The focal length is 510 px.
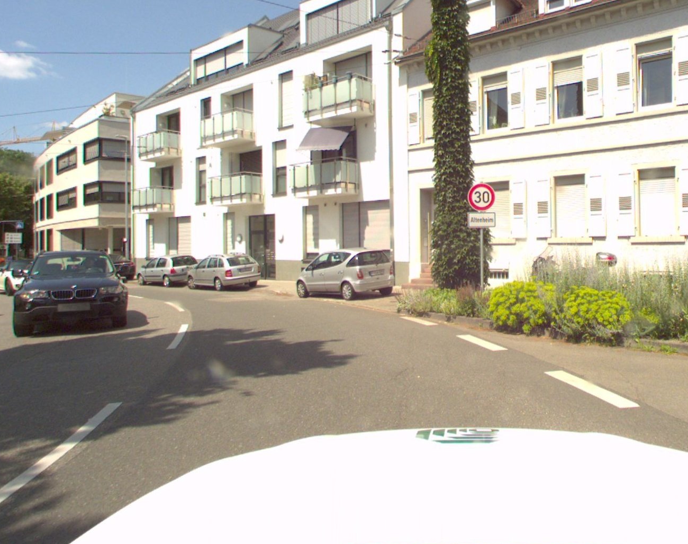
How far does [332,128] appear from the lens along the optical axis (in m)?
21.0

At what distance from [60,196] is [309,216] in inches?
1269

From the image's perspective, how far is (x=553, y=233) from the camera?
15004 millimetres

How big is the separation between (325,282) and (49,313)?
305 inches

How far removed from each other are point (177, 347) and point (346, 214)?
13660 mm

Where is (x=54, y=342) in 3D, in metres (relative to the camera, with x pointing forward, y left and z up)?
(10.24, 4.82, -1.16)

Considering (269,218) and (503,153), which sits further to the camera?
(269,218)

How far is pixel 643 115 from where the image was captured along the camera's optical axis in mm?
12800

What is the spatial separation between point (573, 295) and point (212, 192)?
21.7 metres

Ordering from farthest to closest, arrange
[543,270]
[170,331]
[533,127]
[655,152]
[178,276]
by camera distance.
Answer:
[178,276] > [533,127] > [655,152] > [170,331] > [543,270]

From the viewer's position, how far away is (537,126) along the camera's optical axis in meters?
15.1

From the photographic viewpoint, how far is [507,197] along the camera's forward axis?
640 inches

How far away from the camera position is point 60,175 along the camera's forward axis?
153 feet

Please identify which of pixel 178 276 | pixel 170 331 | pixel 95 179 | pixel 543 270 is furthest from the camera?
pixel 95 179

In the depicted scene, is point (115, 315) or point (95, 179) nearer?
point (115, 315)

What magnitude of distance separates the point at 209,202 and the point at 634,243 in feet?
72.0

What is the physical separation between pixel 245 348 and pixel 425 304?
4546mm

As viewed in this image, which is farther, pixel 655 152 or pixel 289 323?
pixel 655 152

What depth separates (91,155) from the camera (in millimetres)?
40655

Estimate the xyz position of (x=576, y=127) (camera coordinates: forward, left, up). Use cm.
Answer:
(1425, -703, 432)

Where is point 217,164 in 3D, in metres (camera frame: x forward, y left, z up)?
(28.36, 6.30, 5.58)

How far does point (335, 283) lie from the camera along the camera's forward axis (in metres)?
16.6

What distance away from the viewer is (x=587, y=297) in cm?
771
